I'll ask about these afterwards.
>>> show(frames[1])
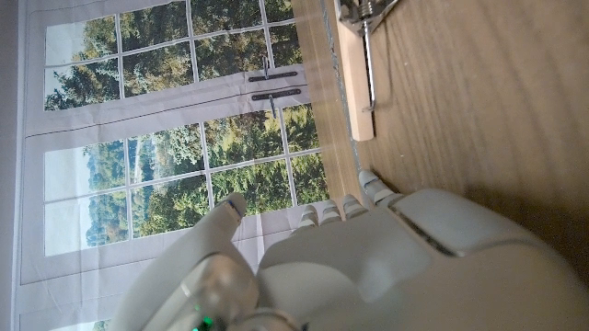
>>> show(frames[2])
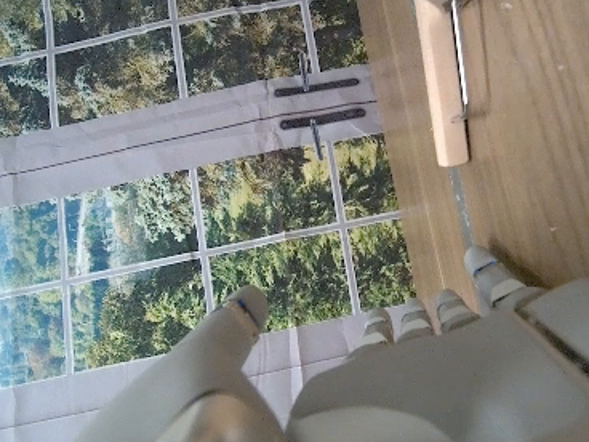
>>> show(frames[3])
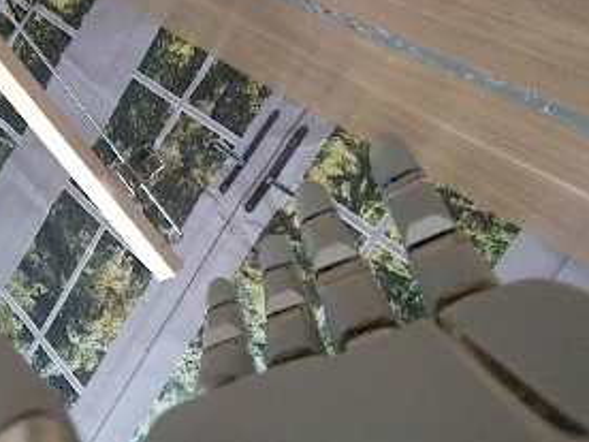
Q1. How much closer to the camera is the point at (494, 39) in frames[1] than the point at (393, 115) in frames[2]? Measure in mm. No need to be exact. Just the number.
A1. 345

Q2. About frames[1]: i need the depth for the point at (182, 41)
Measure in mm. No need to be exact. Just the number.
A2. 549

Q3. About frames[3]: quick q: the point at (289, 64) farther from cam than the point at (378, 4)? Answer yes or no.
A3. Yes

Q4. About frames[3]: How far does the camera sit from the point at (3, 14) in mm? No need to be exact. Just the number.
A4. 850

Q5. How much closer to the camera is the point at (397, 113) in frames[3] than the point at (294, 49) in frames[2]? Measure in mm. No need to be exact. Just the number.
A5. 104

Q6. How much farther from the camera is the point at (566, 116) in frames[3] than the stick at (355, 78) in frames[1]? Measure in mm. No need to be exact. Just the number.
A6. 138

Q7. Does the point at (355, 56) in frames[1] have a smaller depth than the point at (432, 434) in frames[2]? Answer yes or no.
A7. No

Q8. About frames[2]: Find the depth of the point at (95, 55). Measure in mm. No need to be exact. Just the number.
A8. 616

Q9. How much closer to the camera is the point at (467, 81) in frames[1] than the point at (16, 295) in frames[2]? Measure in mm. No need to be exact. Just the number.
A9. 474

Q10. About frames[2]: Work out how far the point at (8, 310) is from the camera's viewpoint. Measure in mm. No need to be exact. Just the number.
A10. 553

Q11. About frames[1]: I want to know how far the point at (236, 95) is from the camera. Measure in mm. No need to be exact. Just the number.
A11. 523

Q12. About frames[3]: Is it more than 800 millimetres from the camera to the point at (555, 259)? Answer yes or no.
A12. No

